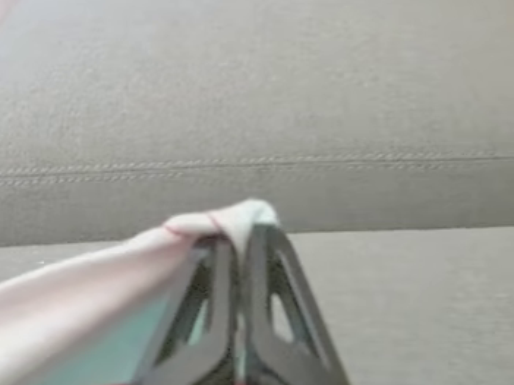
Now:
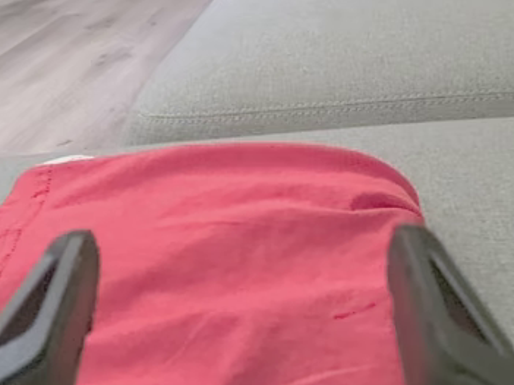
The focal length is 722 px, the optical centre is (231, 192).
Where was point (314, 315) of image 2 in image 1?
out of view
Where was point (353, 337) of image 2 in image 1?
out of view
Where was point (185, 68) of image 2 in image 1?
out of view
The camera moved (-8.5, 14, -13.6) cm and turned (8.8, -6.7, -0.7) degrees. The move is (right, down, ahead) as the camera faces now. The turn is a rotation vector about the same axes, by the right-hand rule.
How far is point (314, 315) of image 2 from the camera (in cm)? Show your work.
In image 1: out of view, so can't triangulate
Depth by eye: about 22.8 cm
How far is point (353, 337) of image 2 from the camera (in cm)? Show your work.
In image 1: out of view, so can't triangulate
Depth by eye: about 22.2 cm
